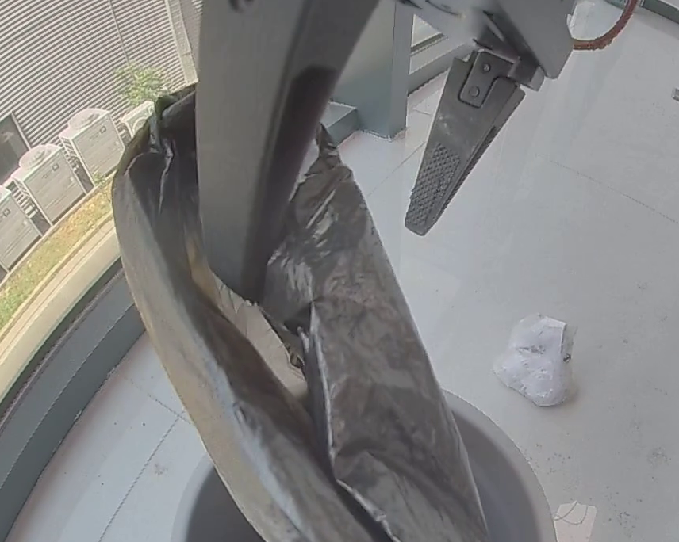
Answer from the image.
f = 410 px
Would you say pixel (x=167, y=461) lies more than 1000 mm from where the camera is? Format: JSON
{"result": false}
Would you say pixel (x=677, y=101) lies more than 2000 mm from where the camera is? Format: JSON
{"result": false}
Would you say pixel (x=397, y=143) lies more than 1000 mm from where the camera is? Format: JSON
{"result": false}
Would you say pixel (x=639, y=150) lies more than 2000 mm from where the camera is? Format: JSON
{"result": false}
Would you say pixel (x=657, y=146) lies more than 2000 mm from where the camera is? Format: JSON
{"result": false}
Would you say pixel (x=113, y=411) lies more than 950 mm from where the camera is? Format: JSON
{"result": false}
